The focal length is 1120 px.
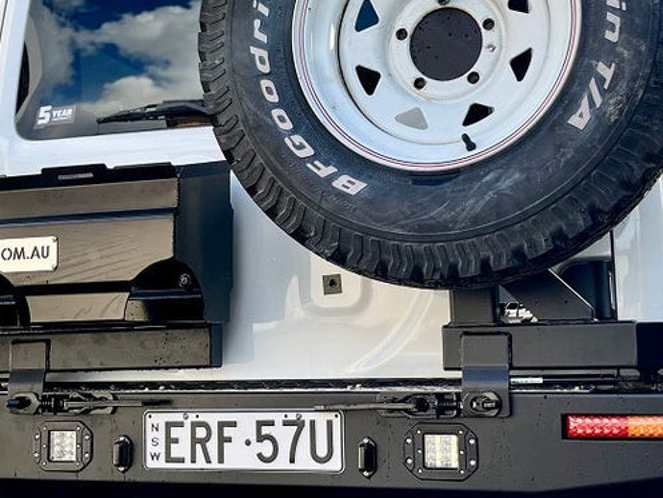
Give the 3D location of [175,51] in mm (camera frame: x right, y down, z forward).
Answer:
(-413, -522, 2970)

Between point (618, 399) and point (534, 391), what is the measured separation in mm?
154

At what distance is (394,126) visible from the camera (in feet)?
7.23

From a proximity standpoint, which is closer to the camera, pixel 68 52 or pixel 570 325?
pixel 570 325

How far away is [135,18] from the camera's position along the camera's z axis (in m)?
3.03

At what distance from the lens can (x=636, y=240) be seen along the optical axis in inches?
88.8

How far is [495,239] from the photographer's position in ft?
6.55

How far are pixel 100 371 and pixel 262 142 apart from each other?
72cm

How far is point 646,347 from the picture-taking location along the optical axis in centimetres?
210

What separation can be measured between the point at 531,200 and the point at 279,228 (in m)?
0.59

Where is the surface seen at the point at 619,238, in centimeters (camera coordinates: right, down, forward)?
(58, -2, 225)

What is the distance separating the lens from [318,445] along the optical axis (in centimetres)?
225

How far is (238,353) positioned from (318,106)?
0.62 meters

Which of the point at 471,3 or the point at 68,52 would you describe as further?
the point at 68,52

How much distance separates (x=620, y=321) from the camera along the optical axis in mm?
2138

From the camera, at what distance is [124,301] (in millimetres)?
2352

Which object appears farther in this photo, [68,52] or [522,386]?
[68,52]

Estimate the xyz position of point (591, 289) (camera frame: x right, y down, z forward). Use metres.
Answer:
(0.52, 0.08, 2.26)

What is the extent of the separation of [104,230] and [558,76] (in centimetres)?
96

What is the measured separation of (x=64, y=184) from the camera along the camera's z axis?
7.73 ft
